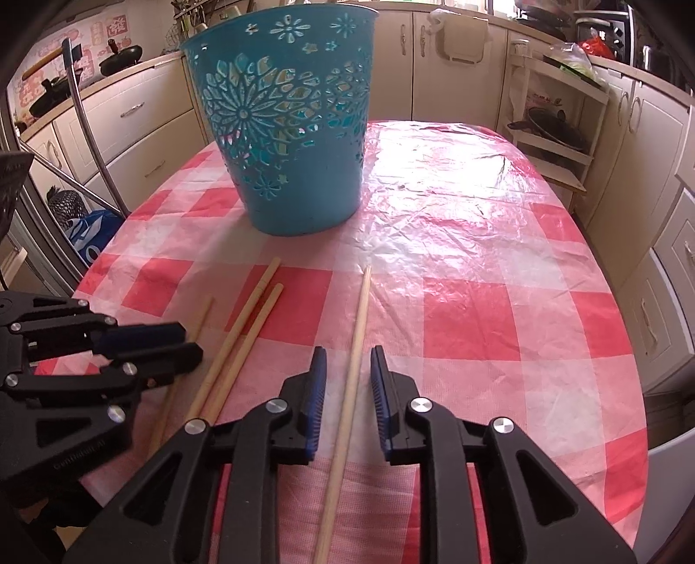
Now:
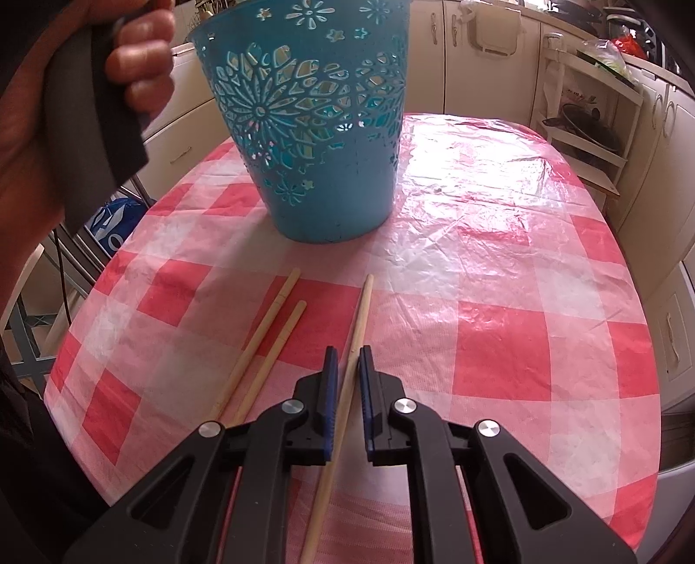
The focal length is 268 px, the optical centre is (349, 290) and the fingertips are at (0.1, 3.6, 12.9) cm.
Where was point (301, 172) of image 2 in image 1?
[277, 168]
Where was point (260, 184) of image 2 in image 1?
[239, 181]
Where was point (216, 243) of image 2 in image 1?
[197, 241]
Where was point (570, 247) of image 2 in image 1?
[529, 230]
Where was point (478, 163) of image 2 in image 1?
[440, 162]
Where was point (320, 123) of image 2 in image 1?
[294, 124]
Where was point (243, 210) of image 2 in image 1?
[221, 211]
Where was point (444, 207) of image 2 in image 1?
[407, 200]
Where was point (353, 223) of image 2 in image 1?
[324, 216]
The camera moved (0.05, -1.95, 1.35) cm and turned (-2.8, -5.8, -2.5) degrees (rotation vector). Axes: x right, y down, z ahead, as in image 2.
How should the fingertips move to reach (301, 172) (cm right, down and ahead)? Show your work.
Same point in image 1: (277, 168)
Lens distortion: too large to triangulate
Depth by eye ≈ 13.5 cm
Right of the camera ≈ -2.6 cm
Down from the camera ≈ -6.4 cm
Offset = (right, down, depth) - fingertips = (-2.6, -6.4, 13.5) - (0.1, 3.6, 12.9) = (-2.7, -10.0, 0.6) cm
Would closing now pinch that exact spot? no
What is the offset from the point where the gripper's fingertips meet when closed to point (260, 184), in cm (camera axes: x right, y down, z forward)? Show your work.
Same point in image 1: (239, 181)
Lens distortion: too large to triangulate
Depth by eye ≈ 15.5 cm
Right of the camera ≈ -5.6 cm
Down from the camera ≈ -6.8 cm
Offset = (right, down, depth) - fingertips = (-5.6, -6.8, 15.5) - (0.1, 3.6, 12.9) = (-5.7, -10.4, 2.6) cm
Would closing now pinch that exact spot? no
